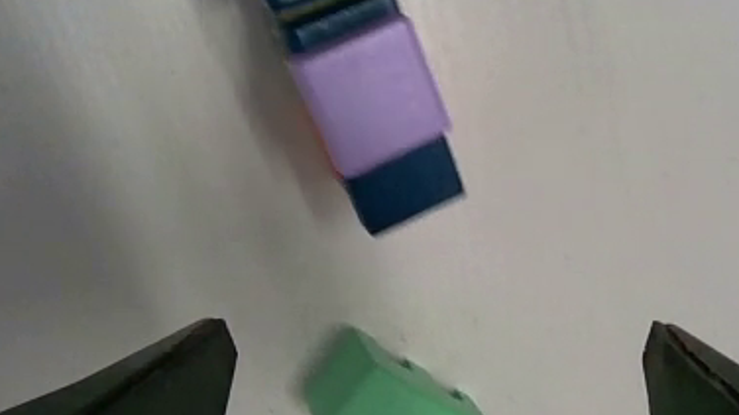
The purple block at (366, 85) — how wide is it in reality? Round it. about 3 centimeters
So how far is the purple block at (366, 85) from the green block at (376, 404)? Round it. about 11 centimeters
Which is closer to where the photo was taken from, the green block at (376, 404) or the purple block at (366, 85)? the purple block
